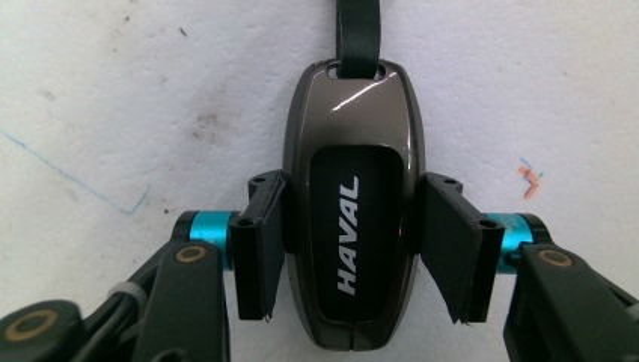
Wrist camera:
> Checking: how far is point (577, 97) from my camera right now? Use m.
About 0.105 m.
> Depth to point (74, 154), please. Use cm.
About 10.8 cm.
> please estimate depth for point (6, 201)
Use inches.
About 4.3 in.
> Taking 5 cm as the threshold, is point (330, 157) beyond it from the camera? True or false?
True.
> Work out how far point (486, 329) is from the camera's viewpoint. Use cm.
About 11.9 cm.
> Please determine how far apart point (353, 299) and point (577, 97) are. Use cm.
About 9.7 cm.
